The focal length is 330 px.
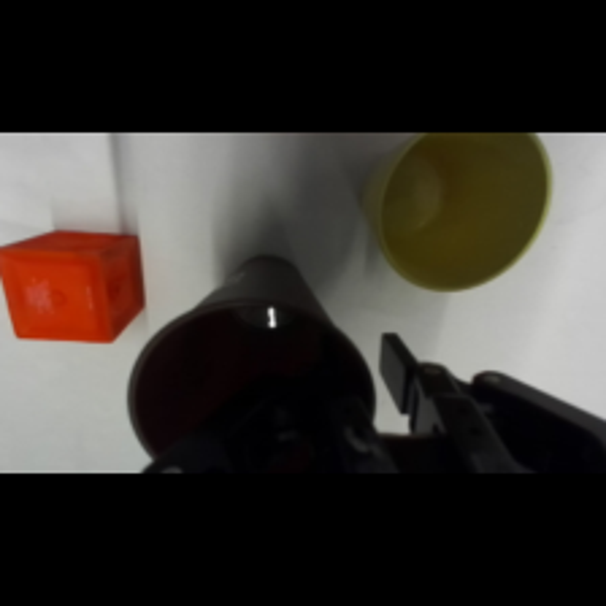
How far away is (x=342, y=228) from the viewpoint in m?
0.230

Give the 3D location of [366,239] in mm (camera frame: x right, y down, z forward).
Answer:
(45, -48, 234)

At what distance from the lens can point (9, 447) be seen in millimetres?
287

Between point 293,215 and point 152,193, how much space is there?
94 millimetres

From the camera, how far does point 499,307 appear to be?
0.840 ft

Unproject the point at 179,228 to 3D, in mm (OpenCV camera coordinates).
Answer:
(-86, -54, 226)

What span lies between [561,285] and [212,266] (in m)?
0.264

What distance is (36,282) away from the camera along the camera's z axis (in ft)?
0.601

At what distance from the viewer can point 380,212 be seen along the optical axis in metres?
0.148

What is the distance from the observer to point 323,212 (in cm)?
22.6

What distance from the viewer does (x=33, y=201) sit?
0.708 ft

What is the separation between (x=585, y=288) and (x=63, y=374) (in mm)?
418

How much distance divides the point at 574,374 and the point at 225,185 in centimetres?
32.4

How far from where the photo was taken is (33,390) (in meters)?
0.268

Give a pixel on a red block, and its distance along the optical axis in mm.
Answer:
(74,285), 185 mm

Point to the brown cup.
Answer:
(250, 358)

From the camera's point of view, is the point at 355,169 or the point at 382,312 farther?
the point at 382,312

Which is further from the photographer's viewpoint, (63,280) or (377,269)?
(377,269)

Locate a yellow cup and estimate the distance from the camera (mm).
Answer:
[461, 209], 207 mm

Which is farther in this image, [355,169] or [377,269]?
[377,269]
